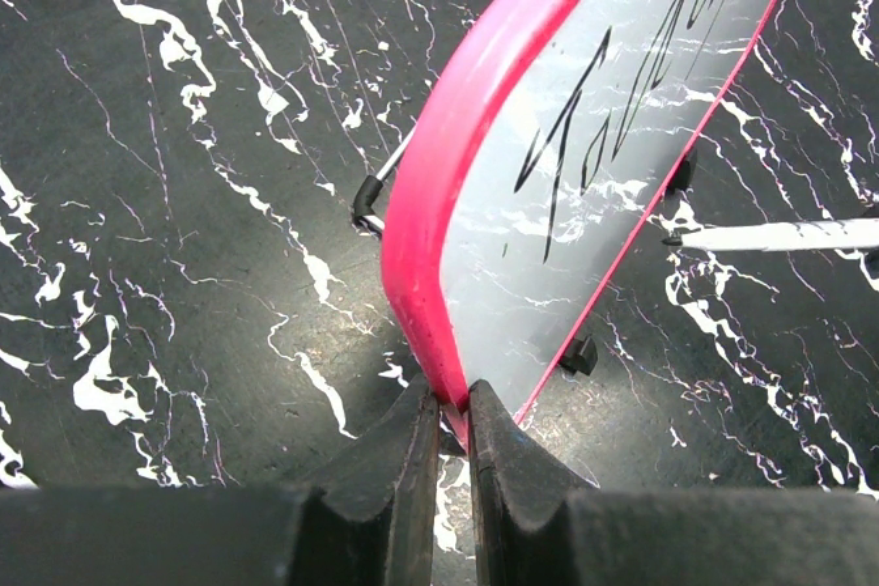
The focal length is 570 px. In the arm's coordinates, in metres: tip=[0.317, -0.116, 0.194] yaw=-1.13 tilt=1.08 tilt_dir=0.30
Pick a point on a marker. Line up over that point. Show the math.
Marker: at (861, 232)
Where the gripper would land: (377, 407)
Gap right in the image ≈ 0.145 m
Gap up in the image ≈ 0.055 m
Image right, in the arm's axes = (cos(yaw), sin(yaw)) = (cos(-1.13), sin(-1.13)) = (0.427, -0.904)
Image up, in the arm's axes = (-sin(yaw), cos(yaw)) = (0.904, 0.427)
Move = gap right × image right + gap up × image up = 0.145 × (0.427, -0.904) + 0.055 × (0.904, 0.427) = (0.112, -0.108) m
Target = tip + move = (0.317, -0.116) + (0.112, -0.108) = (0.429, -0.224) m
Distance to move = √(0.112² + (-0.108)²) = 0.156 m
Lined up before moving (within 0.02 m)? 0.156 ≥ 0.02, so no
